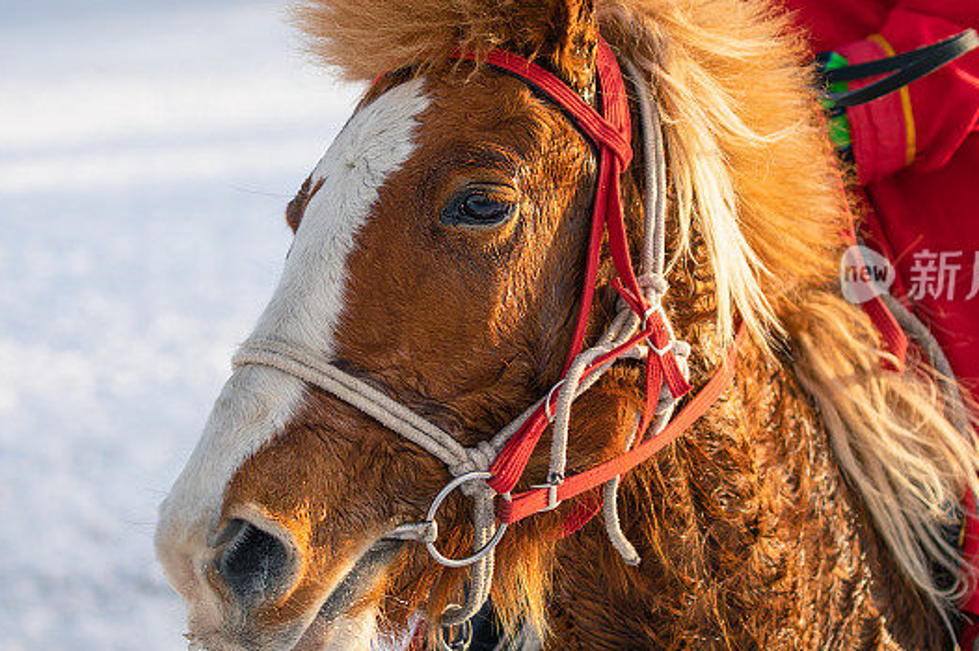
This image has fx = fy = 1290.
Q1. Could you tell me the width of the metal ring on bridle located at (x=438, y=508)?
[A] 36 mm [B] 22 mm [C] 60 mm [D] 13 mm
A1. [C]

